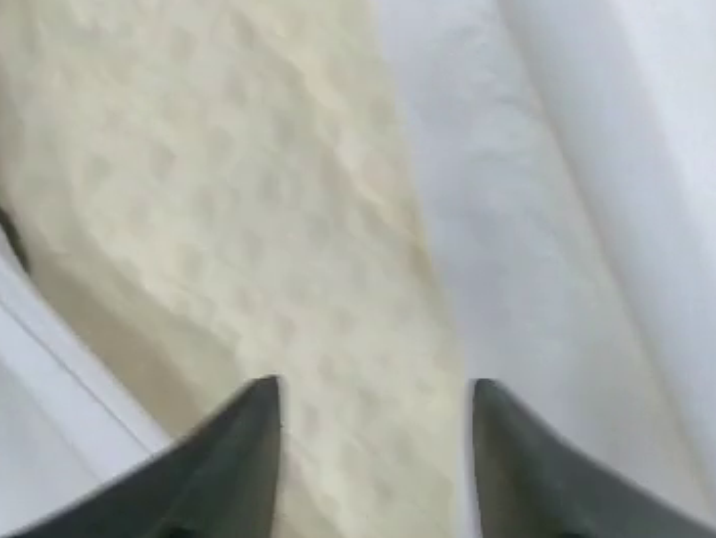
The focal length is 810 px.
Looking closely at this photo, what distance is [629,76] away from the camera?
0.577 feet

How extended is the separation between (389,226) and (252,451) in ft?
0.33

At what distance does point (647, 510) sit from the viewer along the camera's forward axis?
0.08 m

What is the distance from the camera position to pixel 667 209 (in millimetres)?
180

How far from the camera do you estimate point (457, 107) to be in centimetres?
19.3

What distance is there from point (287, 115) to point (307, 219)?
0.03 meters

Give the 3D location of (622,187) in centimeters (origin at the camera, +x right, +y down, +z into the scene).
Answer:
(6.0, -1.9, 18.3)

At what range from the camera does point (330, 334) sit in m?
0.21

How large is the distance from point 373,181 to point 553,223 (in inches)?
1.77

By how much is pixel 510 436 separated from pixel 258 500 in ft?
0.12

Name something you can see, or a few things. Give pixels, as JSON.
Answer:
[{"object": "pillow", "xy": [185, 166]}]

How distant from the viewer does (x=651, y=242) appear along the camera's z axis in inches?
7.21

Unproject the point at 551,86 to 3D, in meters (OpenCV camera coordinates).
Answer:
(0.044, -0.041, 0.183)

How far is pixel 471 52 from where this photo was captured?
189mm

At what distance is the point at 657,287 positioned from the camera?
0.19 meters
